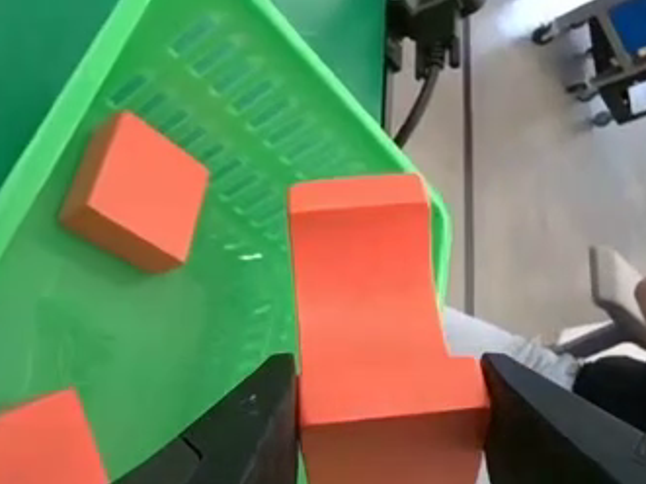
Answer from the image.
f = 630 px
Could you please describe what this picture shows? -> A gripper with dark fingers holds an orange-red block over a green plastic basket containing other blocks of a similar colour, with a pale floor in the background.
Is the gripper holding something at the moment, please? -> Yes, there is an object held between its fingers.
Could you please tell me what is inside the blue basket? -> The basket is green, not blue.
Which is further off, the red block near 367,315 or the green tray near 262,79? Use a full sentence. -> Of the red block near 367,315 and the green tray near 262,79, the more remote from the camera is the green tray.
